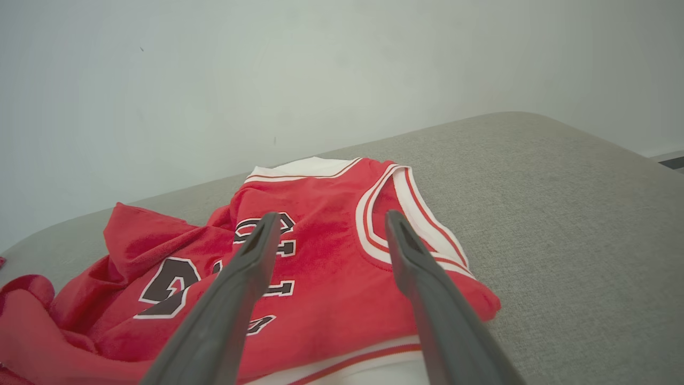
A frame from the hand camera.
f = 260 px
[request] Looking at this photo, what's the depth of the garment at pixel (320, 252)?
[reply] 226 mm or so.
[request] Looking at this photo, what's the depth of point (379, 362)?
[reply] 153 mm or so.
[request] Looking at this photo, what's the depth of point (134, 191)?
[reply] 671 mm or so.
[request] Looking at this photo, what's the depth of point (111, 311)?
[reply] 220 mm or so.
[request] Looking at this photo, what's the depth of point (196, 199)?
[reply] 407 mm or so.
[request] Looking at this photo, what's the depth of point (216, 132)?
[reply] 602 mm or so.
